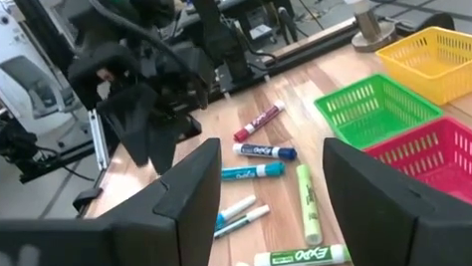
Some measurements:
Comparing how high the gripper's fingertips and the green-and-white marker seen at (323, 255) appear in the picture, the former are higher.
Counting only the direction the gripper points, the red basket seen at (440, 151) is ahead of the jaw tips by 22.0 centimetres.
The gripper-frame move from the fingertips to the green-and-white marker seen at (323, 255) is 7.0 centimetres to the right, 20.5 centimetres down and 14.4 centimetres forward.
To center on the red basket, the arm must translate right.
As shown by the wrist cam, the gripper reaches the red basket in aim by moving down.
